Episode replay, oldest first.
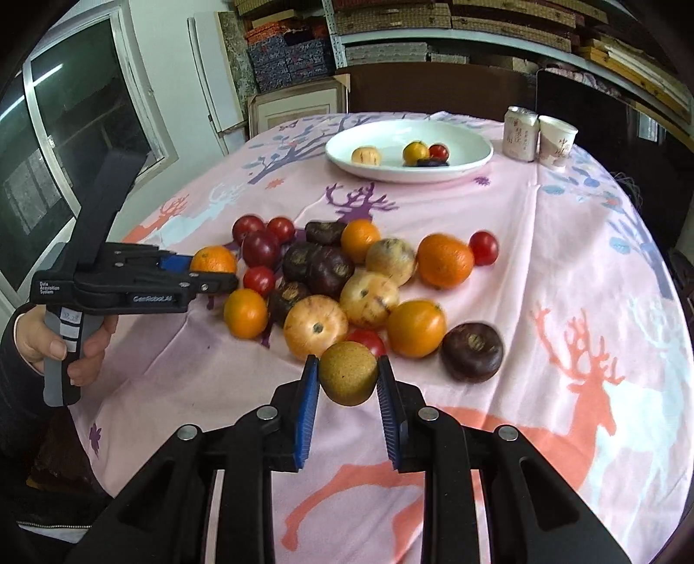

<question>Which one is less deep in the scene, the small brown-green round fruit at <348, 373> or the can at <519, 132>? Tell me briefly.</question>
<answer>The small brown-green round fruit is the nearer one.</answer>
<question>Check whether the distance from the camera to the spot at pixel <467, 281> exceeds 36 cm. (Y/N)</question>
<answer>N.</answer>
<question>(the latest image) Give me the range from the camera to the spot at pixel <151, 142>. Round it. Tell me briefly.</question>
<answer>Approximately 94 cm.</answer>
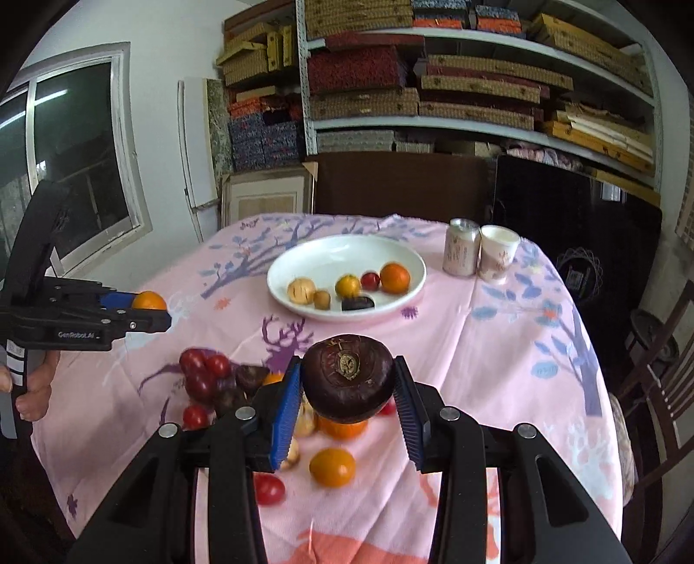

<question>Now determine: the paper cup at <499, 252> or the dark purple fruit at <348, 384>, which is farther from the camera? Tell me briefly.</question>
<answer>Farther: the paper cup</answer>
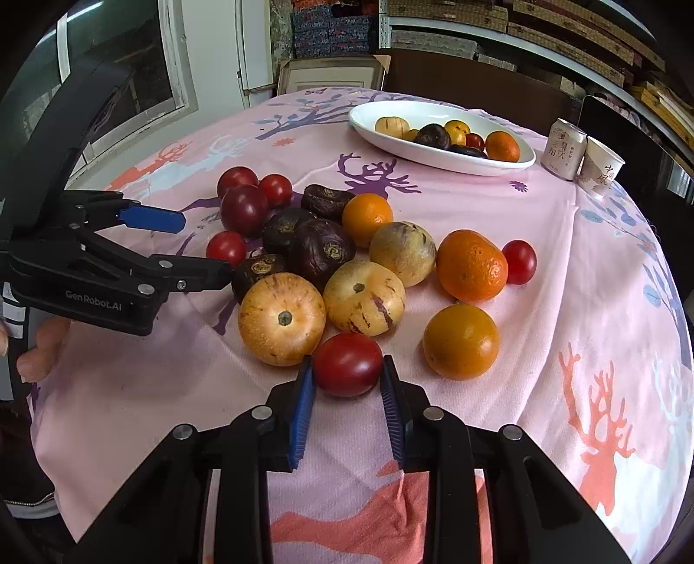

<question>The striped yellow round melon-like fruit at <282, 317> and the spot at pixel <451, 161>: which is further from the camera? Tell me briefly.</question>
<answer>That's the spot at pixel <451, 161>.</answer>
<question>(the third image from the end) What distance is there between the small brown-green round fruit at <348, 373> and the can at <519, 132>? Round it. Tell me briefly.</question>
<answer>It's about 46 cm.</answer>
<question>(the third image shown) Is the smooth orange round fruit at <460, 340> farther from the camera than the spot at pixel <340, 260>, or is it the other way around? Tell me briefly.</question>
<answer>Probably the spot at pixel <340, 260>.</answer>
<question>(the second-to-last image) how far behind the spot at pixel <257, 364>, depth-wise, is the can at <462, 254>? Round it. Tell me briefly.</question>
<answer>The gap is 11 cm.</answer>
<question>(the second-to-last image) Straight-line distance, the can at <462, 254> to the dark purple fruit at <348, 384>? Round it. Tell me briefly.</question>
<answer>It's about 39 cm.</answer>
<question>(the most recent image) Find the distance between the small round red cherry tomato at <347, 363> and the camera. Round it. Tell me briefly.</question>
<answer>It's 11 cm away.</answer>
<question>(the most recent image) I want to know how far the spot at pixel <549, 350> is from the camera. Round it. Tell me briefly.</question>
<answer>Estimated at 13 cm.</answer>
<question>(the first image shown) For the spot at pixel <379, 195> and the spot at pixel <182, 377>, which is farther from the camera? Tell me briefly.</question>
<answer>The spot at pixel <379, 195> lies farther out.</answer>
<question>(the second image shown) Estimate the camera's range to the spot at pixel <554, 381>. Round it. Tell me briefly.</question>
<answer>Looks like 23 cm.</answer>
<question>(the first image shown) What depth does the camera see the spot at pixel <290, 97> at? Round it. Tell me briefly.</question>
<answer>Its depth is about 111 cm.</answer>
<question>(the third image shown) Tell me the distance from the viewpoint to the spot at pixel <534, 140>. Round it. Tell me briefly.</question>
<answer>The camera is 37 cm from the spot at pixel <534, 140>.</answer>
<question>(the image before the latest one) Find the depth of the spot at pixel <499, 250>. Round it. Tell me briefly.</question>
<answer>Maybe 38 cm.</answer>
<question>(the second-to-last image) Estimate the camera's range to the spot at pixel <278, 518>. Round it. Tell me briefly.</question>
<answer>Looks like 16 cm.</answer>
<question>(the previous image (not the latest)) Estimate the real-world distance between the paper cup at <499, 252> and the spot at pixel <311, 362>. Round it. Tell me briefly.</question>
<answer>Around 39 cm.</answer>
